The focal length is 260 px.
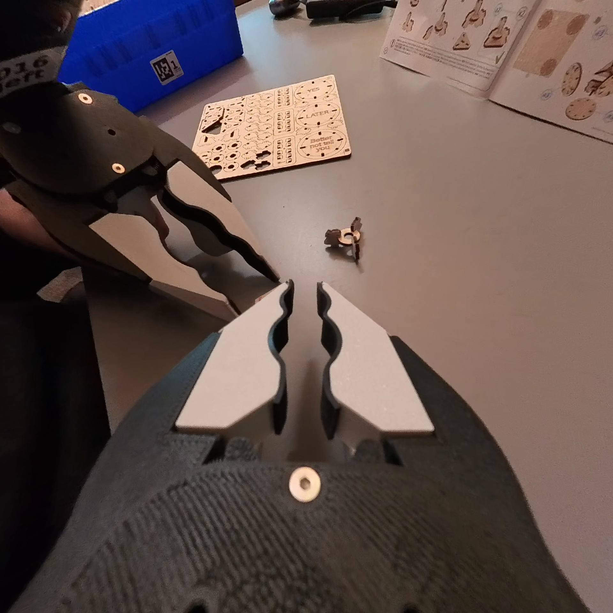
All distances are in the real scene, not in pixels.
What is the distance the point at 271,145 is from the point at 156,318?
0.228 m

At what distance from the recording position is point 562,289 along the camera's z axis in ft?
0.542

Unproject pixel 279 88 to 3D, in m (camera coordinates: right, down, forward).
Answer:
(-0.037, -0.303, 0.357)

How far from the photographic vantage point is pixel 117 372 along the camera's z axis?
190 millimetres

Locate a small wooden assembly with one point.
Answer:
[346,238]

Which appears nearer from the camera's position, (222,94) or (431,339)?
(431,339)

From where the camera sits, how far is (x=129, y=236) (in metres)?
0.146

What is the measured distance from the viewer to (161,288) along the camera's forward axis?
151mm

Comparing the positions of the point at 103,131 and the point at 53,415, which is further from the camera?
the point at 53,415

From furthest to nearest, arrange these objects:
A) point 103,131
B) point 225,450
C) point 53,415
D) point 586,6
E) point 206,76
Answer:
point 206,76
point 586,6
point 53,415
point 103,131
point 225,450

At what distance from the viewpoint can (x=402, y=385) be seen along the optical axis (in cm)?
7.5

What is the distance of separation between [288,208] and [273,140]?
4.60 inches

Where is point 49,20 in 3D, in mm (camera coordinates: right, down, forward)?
(-97, -107, 97)

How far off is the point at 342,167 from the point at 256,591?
29.0 cm

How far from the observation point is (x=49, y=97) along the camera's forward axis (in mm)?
135

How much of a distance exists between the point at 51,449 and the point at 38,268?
16.5 centimetres

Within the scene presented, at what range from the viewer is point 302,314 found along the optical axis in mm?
188

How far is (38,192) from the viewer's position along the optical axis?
0.129 meters
